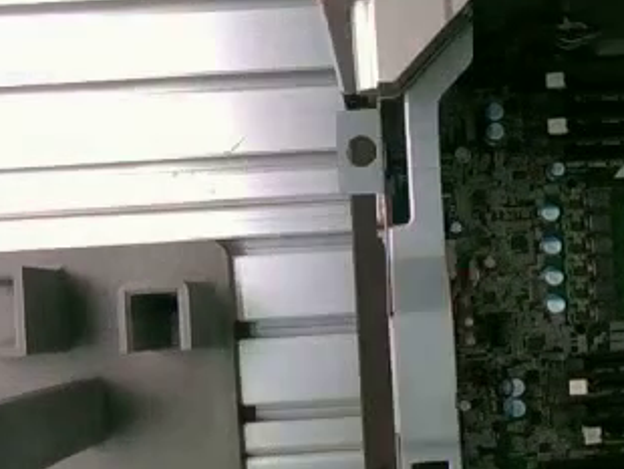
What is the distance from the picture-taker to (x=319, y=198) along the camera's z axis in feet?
1.270

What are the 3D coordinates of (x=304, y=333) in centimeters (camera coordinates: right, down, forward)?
(-0.3, 4.7, 38.2)

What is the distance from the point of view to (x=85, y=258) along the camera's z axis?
15.40 inches

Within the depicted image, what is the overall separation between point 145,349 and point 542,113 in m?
0.205

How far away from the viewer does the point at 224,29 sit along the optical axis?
0.398m

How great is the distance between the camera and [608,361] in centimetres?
34.3

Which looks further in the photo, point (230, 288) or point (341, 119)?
point (230, 288)

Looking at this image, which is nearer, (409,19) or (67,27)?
(409,19)

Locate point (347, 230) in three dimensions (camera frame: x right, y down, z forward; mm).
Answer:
(17, -2, 384)

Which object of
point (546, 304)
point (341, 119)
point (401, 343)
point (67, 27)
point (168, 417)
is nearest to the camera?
point (401, 343)

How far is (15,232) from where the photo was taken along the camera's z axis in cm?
40.0

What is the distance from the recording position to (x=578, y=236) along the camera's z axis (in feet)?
1.155

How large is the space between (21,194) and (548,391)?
0.872 feet

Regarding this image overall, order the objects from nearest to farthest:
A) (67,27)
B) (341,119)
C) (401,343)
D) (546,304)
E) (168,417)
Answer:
(401,343) → (341,119) → (546,304) → (168,417) → (67,27)

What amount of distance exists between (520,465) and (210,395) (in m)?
0.147

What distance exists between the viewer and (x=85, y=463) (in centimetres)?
38.2

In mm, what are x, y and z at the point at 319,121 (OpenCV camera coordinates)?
(4, -54, 390)

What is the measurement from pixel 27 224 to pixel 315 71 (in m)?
0.156

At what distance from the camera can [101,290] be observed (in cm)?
38.8

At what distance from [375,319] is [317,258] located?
44mm

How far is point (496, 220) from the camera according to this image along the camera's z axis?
0.357m

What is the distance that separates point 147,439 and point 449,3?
25.5cm

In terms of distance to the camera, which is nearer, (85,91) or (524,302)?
(524,302)
